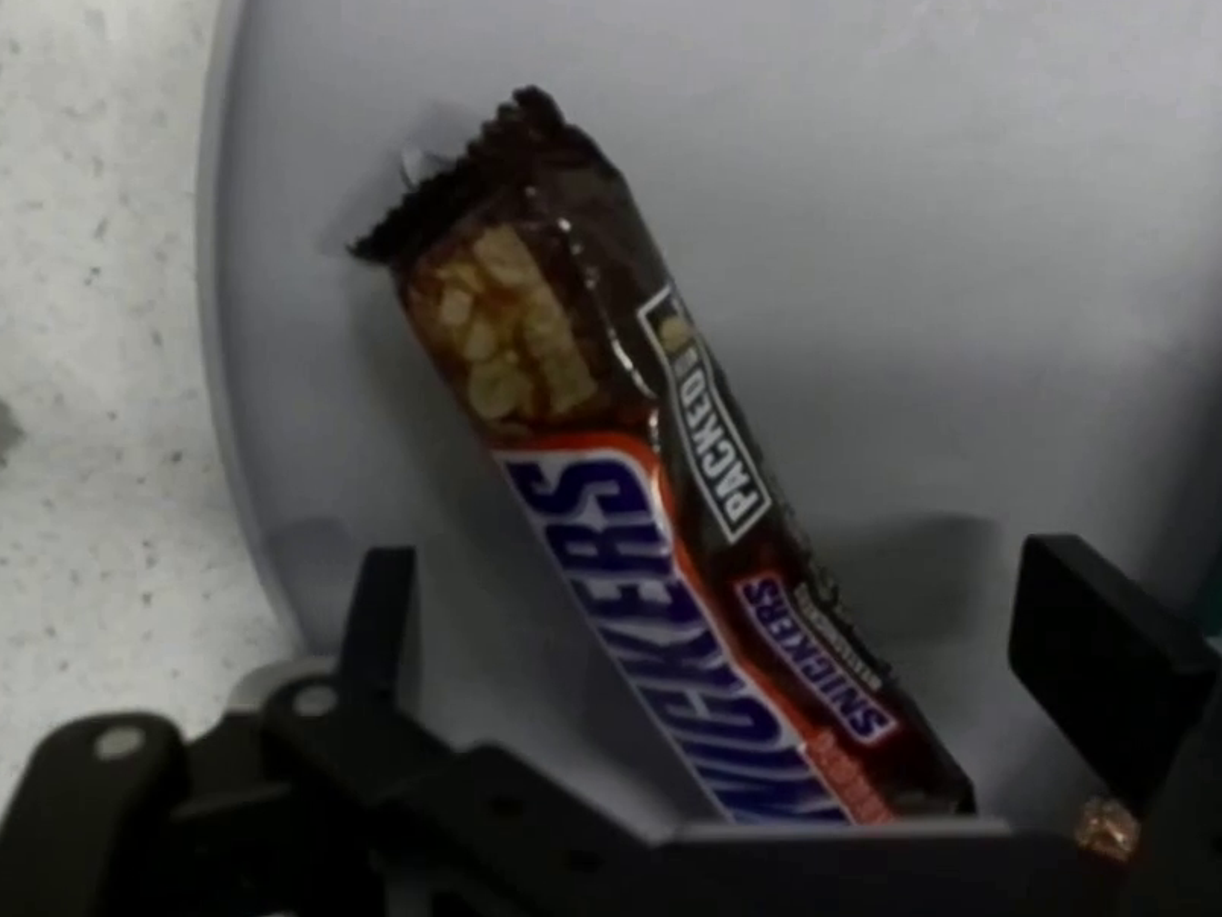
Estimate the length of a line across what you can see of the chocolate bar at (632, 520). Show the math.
Real span ≈ 3.3 cm
Edge pixels: (559, 567), (754, 443)
Span in pixels = √((754 - 559)² + (567 - 443)²) = 231 px
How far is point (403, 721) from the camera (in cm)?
10.8
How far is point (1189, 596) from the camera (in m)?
0.169
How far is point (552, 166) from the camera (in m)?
0.141
